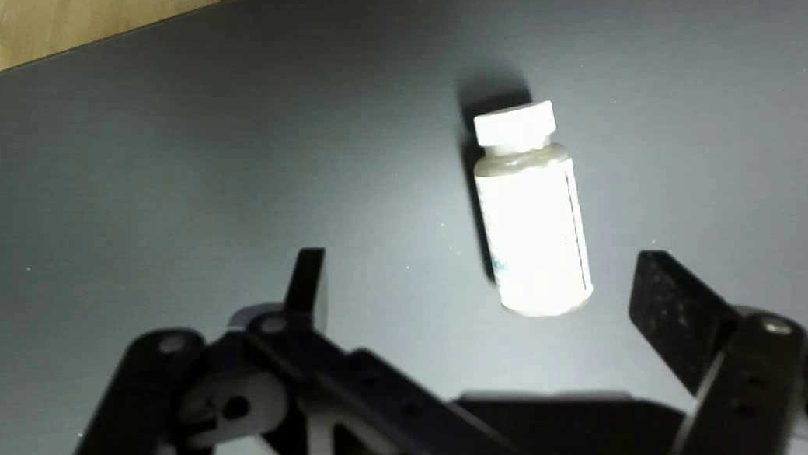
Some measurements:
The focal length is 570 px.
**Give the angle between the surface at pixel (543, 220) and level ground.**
about 1°

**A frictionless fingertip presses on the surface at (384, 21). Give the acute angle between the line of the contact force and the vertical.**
about 0°

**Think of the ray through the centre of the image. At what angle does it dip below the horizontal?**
about 77°

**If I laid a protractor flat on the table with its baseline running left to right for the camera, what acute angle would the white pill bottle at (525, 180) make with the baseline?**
about 77°

